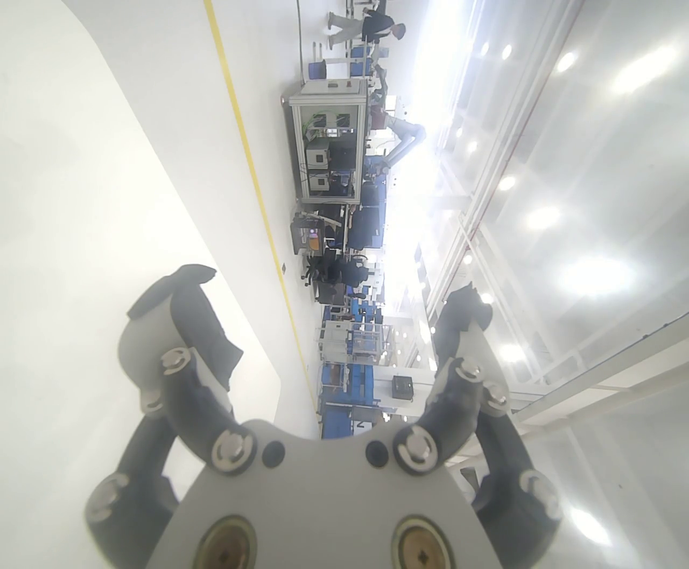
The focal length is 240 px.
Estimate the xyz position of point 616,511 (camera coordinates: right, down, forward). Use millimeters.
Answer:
(4777, 3827, 4020)

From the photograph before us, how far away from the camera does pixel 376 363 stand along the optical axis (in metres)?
7.143

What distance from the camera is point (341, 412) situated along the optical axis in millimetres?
7408

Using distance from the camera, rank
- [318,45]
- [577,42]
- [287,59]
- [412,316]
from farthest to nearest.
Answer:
[412,316], [577,42], [318,45], [287,59]

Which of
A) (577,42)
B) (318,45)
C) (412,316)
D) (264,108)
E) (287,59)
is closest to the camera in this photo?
(264,108)

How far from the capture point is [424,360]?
919.1 cm

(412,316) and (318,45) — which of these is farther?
(412,316)

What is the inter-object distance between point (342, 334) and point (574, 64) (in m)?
7.800

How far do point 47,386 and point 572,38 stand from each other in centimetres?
902.4

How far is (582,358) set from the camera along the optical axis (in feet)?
15.550

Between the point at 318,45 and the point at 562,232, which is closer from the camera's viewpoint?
the point at 318,45

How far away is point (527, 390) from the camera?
19.108 feet

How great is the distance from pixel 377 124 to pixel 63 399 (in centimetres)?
354.9

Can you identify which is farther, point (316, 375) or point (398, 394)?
point (398, 394)

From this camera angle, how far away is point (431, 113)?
866.6cm

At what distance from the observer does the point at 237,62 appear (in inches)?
68.47

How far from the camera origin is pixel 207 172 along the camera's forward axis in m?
1.468

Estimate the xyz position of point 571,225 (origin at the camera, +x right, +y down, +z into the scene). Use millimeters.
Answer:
(5085, -1212, 5089)

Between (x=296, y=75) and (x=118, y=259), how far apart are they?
12.921 ft

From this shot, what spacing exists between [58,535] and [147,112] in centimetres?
138.8

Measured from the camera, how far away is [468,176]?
8672 millimetres

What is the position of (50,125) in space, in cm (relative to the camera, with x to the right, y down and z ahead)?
(-24.4, -13.7, 20.9)

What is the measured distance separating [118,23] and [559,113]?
26.132ft
